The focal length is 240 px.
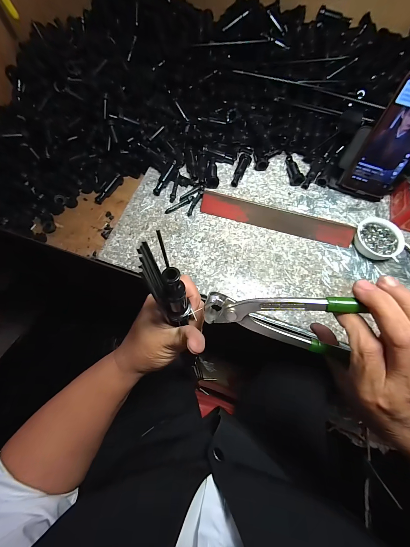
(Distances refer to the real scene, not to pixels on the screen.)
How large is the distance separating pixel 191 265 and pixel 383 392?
0.278m

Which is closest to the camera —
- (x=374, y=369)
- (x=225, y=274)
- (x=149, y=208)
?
(x=374, y=369)

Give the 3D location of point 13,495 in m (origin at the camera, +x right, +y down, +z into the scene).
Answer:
(-0.180, 0.208, 0.226)

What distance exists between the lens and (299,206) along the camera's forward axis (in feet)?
1.459

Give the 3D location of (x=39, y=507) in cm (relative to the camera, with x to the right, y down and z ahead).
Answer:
(-15.5, 21.9, 22.5)

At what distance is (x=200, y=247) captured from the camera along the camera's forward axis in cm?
39.9

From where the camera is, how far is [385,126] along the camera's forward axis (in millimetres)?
378

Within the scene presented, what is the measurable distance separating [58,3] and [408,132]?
67.2 centimetres

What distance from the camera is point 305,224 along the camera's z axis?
407 millimetres

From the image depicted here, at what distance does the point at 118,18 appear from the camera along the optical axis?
0.510 m

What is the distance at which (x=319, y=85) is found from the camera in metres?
0.449

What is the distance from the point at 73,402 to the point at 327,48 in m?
0.723

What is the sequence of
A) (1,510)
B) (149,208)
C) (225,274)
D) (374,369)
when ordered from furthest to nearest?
(149,208) → (225,274) → (1,510) → (374,369)

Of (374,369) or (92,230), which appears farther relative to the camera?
(92,230)

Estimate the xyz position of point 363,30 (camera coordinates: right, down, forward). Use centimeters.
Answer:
(30.3, -46.3, 45.9)

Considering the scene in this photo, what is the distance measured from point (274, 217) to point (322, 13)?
439 mm

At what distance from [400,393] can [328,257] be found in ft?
0.877

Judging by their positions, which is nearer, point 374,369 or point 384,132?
point 374,369

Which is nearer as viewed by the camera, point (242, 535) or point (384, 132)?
point (242, 535)

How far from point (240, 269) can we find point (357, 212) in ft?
0.835

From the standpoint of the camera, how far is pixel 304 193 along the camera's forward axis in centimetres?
45.7

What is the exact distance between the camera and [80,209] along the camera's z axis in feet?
1.486

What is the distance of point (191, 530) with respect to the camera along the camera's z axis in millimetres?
194
